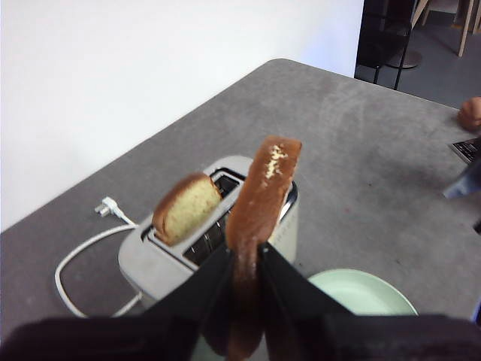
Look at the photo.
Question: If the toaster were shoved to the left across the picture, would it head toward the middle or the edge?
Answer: the edge

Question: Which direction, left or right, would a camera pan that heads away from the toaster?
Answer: right

